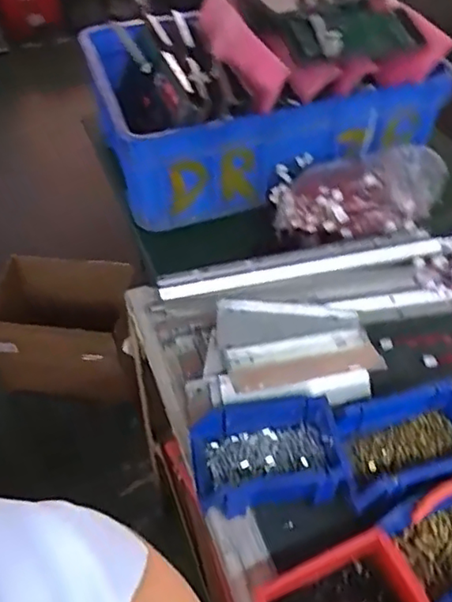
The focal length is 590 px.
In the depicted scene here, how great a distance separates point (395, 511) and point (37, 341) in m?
1.119

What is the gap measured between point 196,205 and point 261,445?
503 millimetres

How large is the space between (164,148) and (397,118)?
0.430m

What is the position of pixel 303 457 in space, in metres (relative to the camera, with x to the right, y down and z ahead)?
(0.090, 0.180, 0.684)

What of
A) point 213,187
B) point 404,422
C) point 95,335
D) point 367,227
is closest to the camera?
point 404,422

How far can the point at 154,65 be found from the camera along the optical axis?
1092 millimetres

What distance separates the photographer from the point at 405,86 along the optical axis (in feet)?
3.361

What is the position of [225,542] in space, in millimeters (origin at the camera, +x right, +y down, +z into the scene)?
(0, 257, 633)

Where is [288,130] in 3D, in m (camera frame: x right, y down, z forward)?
(0.107, -0.289, 1.003)

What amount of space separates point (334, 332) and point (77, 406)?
1.007 meters

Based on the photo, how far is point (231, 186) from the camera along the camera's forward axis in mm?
1038

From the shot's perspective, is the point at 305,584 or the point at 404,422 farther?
the point at 404,422

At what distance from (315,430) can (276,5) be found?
933 mm

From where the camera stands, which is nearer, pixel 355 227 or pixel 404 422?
pixel 404 422

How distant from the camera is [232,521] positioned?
0.648 m

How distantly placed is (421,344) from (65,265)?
1.045 meters

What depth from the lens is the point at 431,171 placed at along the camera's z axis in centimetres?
101.2

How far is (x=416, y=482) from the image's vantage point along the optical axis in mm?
612

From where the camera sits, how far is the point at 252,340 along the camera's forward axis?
0.714 m

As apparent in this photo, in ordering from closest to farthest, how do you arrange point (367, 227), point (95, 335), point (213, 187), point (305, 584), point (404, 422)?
point (305, 584) → point (404, 422) → point (367, 227) → point (213, 187) → point (95, 335)

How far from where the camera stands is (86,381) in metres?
1.520

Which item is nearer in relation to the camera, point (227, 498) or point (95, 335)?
point (227, 498)
